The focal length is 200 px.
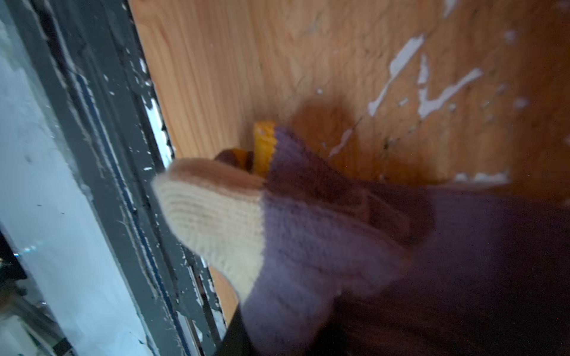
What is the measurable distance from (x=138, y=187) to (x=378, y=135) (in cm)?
15.6

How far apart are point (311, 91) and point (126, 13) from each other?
10.4cm

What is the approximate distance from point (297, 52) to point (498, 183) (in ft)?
0.24

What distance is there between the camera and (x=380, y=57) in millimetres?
62

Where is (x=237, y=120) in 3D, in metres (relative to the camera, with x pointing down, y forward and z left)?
(-0.022, 0.090, 0.018)

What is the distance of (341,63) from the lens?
67 mm

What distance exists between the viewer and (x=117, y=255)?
0.613 feet

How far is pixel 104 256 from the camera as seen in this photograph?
0.658ft

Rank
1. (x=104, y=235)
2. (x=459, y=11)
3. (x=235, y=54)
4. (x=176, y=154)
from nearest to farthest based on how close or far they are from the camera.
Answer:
1. (x=459, y=11)
2. (x=235, y=54)
3. (x=176, y=154)
4. (x=104, y=235)

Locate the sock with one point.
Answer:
(308,240)

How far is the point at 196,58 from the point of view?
0.293 feet

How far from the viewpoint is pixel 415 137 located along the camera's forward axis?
0.212ft

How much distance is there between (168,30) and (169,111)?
0.04 meters

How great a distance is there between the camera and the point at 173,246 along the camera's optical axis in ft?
0.49

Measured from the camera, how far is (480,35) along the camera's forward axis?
52mm

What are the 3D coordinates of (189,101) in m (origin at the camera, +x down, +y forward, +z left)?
(-0.033, 0.098, 0.044)

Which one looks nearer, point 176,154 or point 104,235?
point 176,154

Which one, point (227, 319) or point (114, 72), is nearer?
point (114, 72)
